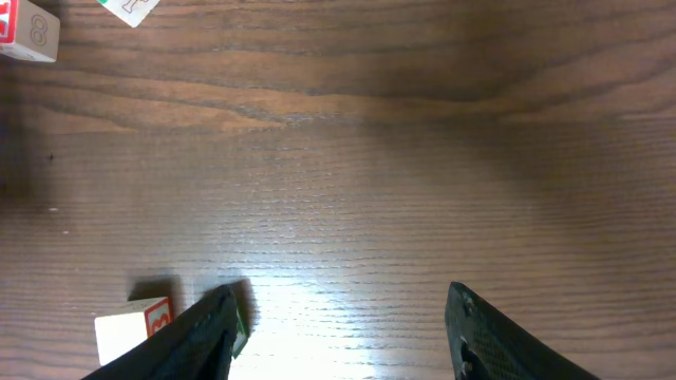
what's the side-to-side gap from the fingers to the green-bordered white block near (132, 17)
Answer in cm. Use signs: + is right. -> -13.4
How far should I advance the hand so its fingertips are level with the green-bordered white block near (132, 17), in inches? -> 7.0
